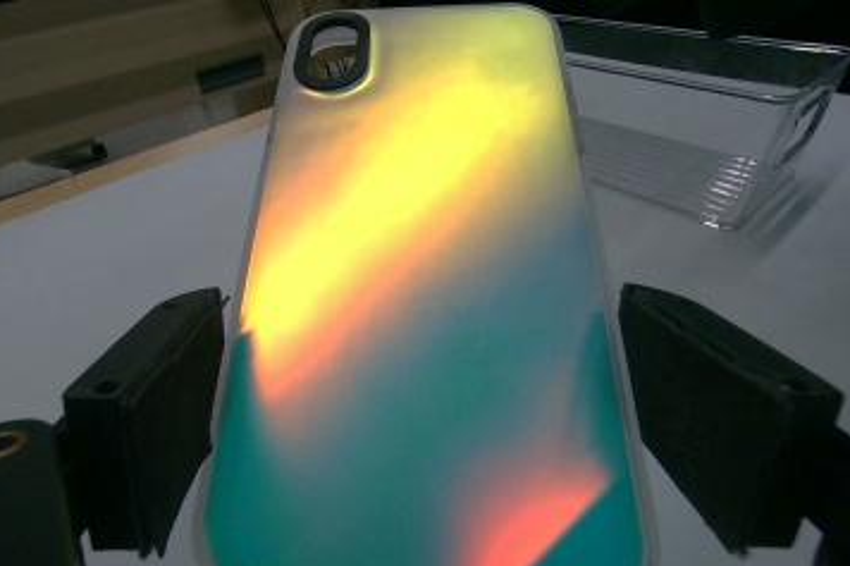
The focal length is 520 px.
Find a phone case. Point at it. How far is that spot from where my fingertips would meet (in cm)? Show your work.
Where the fingertips would meet: pixel (409, 320), depth ~ 11.4 cm
Phone case: pixel (423, 450), depth ~ 7.8 cm
Forward = object depth - fingertip depth = 7.8 - 11.4 = -3.6 cm
Right of the fingertips ~ -0.1 cm
Down from the fingertips ~ 1.7 cm
Total distance = sqrt(forward**2 + right**2 + down**2) = sqrt((-3.6)**2 + (-0.1)**2 + 1.7**2) = 4.0 cm
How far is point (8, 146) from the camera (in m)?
1.201
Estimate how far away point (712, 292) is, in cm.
24.3
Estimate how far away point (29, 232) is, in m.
0.342
